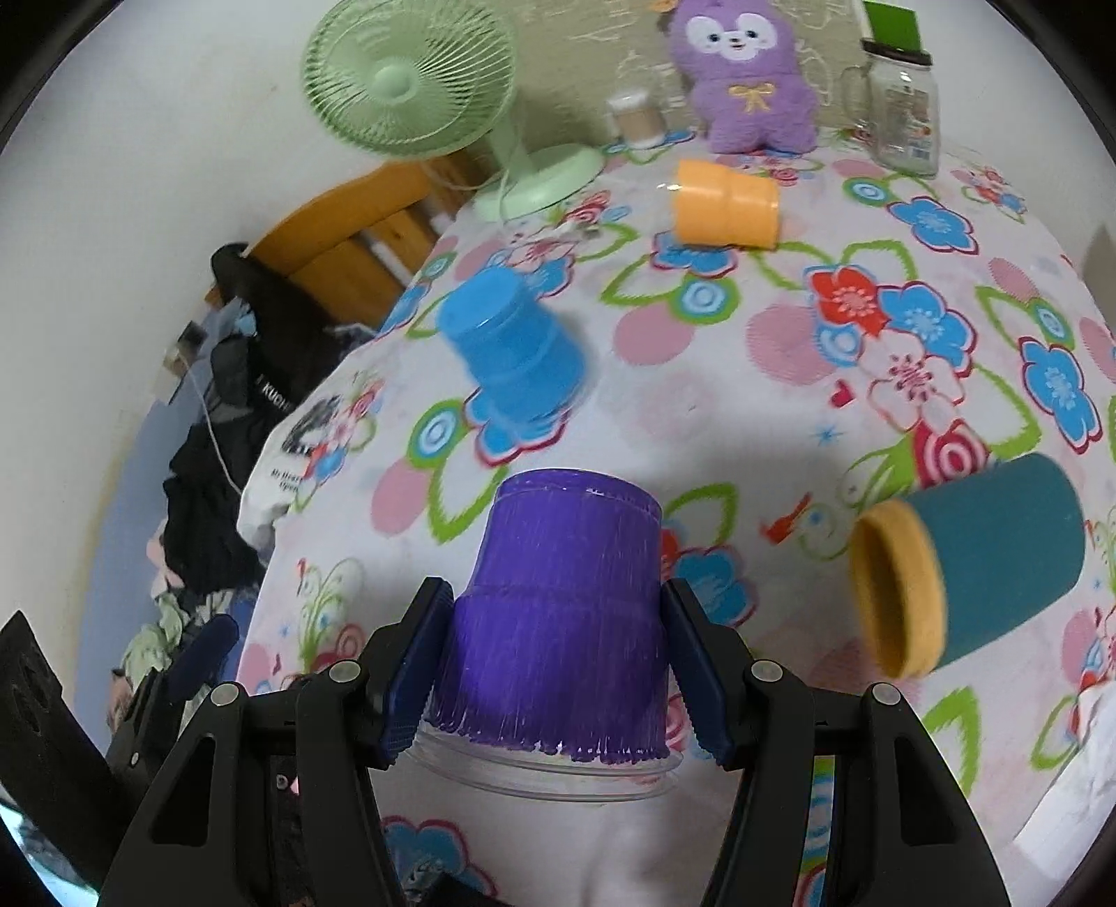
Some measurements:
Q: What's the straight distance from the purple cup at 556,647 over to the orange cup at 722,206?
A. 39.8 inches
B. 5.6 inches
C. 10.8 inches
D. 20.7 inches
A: C
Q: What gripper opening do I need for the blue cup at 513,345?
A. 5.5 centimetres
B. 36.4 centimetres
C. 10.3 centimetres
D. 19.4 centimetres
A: A
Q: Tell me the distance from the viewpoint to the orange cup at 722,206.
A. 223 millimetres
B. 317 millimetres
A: A
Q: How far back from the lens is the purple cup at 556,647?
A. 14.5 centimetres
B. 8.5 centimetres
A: B
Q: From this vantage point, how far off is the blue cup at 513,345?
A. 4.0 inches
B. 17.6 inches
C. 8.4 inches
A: C
